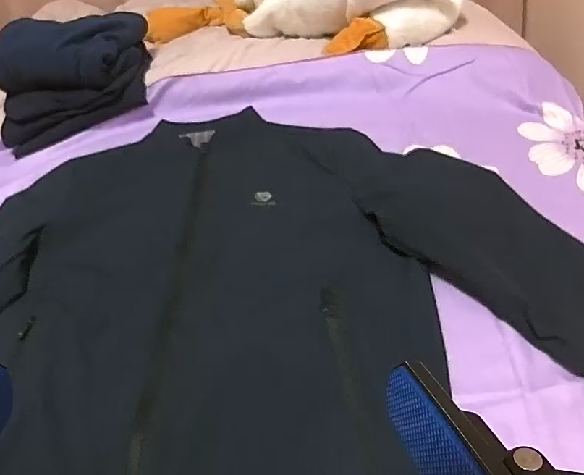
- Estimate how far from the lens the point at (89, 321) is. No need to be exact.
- 42 cm.
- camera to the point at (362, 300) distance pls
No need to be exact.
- 42 cm.
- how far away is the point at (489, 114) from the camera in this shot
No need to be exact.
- 69 cm.
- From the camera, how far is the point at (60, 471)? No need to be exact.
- 29 cm.
